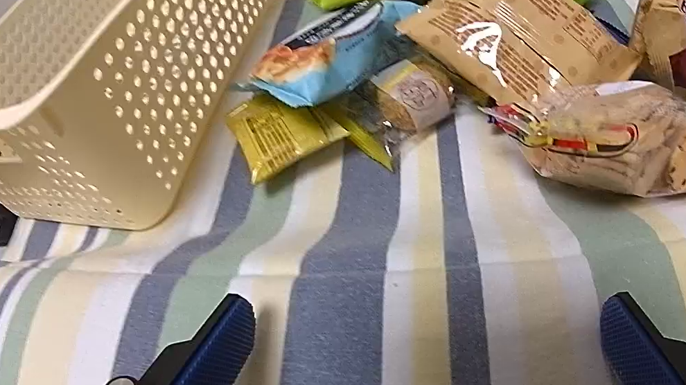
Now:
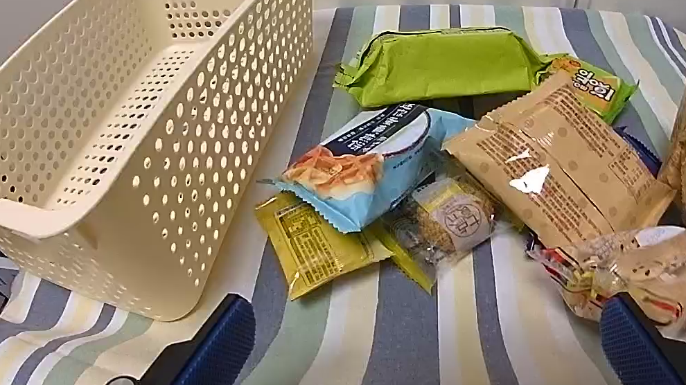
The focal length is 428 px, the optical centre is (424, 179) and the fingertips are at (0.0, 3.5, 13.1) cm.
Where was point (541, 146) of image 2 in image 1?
[491, 13]
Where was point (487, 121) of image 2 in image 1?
[438, 1]
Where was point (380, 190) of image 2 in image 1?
[332, 70]
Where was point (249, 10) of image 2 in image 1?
out of view
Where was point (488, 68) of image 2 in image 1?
out of view
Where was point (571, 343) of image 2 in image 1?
[539, 207]
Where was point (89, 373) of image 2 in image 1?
[62, 275]
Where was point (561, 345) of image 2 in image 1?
[528, 209]
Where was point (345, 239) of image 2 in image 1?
[306, 126]
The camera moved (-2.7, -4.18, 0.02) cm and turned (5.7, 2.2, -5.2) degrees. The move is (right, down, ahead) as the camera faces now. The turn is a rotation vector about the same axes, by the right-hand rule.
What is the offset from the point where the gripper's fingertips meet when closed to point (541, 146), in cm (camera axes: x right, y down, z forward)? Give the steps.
In image 1: (491, 13)
Lens distortion: too large to triangulate
Estimated depth ~ 20.6 cm
Right of the camera ~ 5.8 cm
Down from the camera ~ -1.6 cm
Offset = (right, down, depth) - fingertips = (5.8, -1.6, 20.6) - (0.0, 3.5, 13.1) = (5.8, -5.1, 7.5) cm
Between the fingers? no
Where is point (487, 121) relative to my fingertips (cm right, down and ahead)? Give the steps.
In image 1: (438, 1)
Lens distortion: too large to triangulate
Estimated depth ~ 22.1 cm
Right of the camera = (x - centre x) * depth / focal length = (487 - 424) * 22.1 / 428 = 3.3 cm
Down from the camera = (y - centre y) * depth / focal length = (121 - 179) * 22.1 / 428 = -3.0 cm
Offset = (right, down, depth) - fingertips = (3.3, -3.0, 22.1) - (0.0, 3.5, 13.1) = (3.3, -6.5, 9.0) cm
Between the fingers? no
